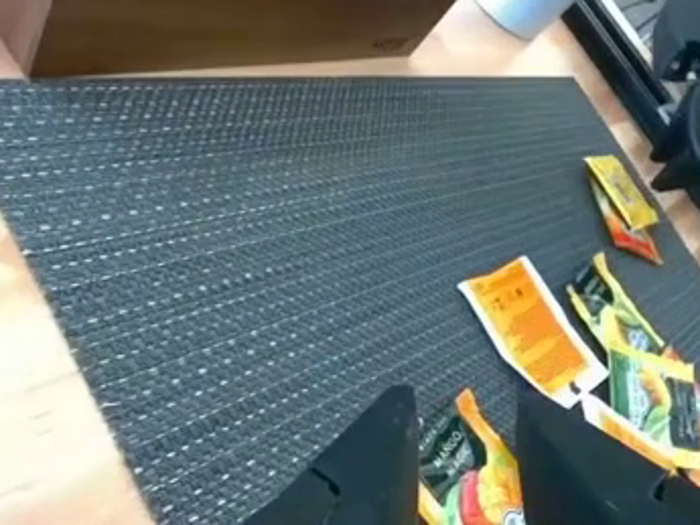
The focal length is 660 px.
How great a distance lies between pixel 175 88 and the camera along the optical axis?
0.974 ft

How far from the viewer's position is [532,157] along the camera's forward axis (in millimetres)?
449

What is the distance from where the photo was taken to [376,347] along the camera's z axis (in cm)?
28.1

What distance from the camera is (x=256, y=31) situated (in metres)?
0.316

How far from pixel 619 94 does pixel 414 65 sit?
288 mm

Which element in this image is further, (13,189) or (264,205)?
(264,205)

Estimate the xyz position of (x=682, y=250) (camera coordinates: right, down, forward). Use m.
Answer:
(0.274, -0.011, 0.516)

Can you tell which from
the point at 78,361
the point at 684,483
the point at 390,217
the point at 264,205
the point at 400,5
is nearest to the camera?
the point at 684,483

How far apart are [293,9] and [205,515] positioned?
8.94 inches

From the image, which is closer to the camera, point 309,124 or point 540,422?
point 540,422

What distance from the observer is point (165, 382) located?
0.223 m

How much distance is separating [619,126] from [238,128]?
0.402m

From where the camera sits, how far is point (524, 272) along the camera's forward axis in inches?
14.41

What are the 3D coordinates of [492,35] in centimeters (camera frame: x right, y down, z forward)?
(11.3, -17.8, 51.8)

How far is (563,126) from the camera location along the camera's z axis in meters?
0.503

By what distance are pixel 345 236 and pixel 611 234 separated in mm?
234

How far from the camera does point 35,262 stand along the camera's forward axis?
8.73 inches

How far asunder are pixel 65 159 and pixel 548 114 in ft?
1.197

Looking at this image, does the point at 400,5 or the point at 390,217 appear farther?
the point at 400,5

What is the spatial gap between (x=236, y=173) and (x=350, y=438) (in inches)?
8.64

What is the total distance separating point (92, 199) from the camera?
0.806 feet

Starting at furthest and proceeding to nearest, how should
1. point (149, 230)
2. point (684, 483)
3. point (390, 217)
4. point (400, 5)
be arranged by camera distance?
1. point (400, 5)
2. point (390, 217)
3. point (149, 230)
4. point (684, 483)

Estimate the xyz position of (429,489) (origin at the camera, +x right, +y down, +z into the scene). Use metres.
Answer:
(0.032, 0.090, 0.254)
